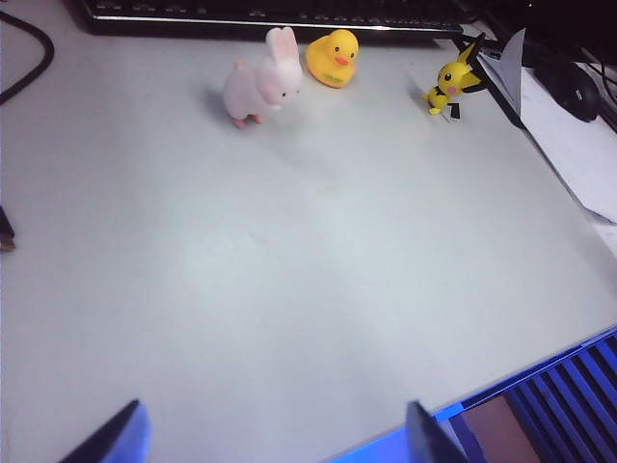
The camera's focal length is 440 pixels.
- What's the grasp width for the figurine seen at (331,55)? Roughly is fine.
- around 2 in
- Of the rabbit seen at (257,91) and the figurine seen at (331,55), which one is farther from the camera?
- the figurine
